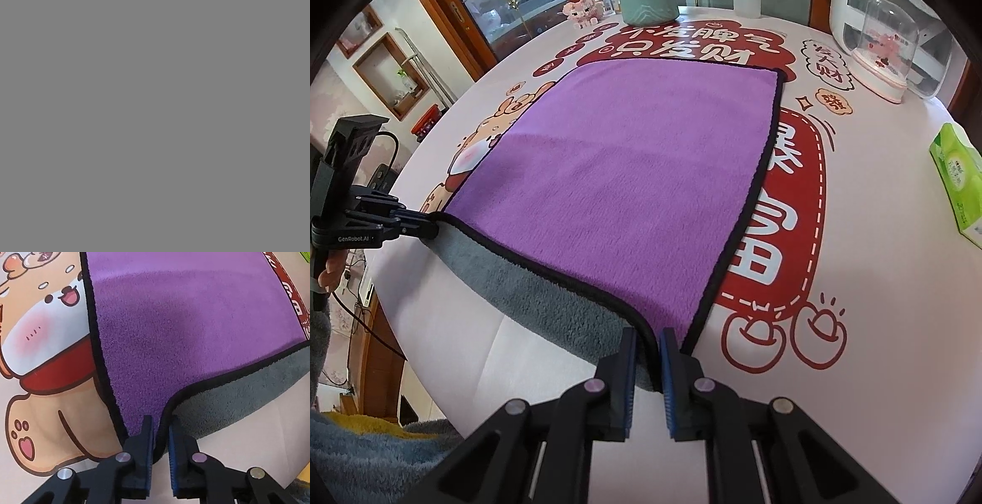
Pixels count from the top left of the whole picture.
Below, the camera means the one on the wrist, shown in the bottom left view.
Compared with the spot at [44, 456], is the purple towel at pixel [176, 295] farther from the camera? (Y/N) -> Y.
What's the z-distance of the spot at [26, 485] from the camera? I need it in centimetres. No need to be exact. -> ~11 centimetres.
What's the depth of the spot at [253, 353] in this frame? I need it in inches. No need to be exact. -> ~7 inches.
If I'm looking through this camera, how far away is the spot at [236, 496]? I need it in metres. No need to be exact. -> ~0.06 metres.
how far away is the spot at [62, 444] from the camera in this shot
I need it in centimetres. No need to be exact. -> ~13 centimetres.
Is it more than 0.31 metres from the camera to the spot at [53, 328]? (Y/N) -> N.
